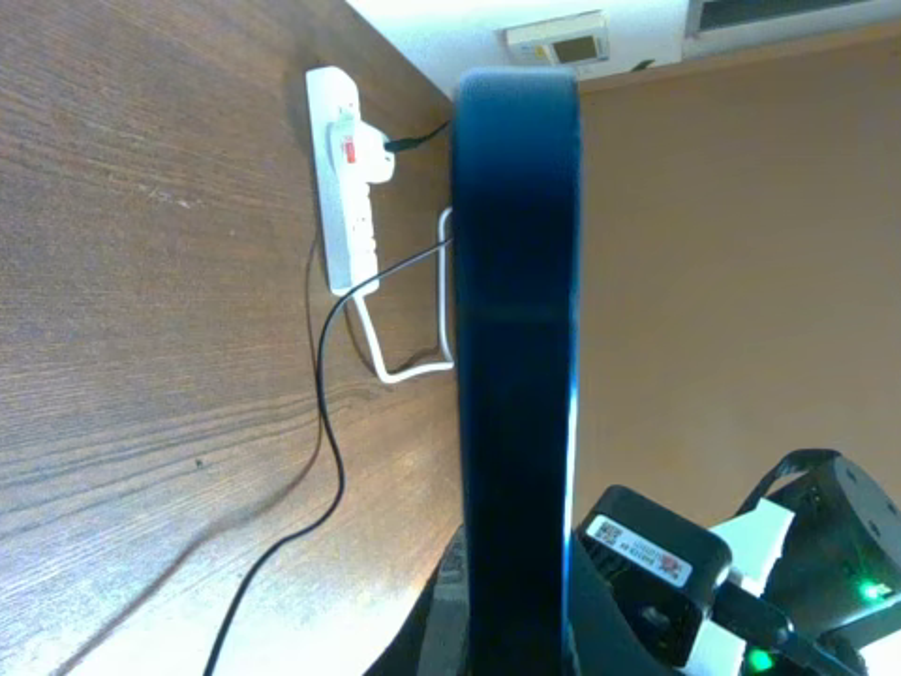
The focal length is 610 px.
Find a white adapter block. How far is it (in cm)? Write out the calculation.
Pixel: (351, 246)
Edges: (329, 69), (354, 285)
Apparent size = √((354 - 329)² + (285 - 69)²) = 217 px
True size ≈ 19.5 cm
Depth = focal length × true size / apparent size = 610 × 19.5 / 217 = 54.8 cm
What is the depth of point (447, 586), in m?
0.07
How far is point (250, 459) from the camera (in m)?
0.43
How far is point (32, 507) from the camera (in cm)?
27.9
